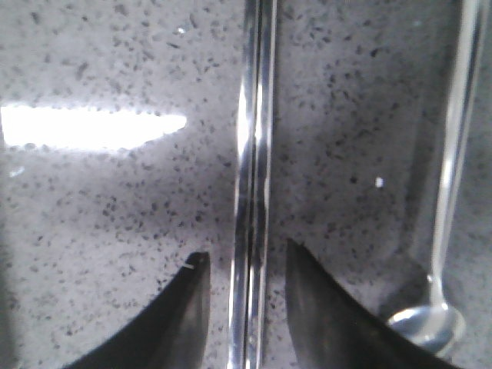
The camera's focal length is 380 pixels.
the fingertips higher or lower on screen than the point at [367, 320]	higher
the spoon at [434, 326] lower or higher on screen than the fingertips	lower
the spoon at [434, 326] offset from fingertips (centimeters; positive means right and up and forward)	(+7.3, -3.9, +2.5)
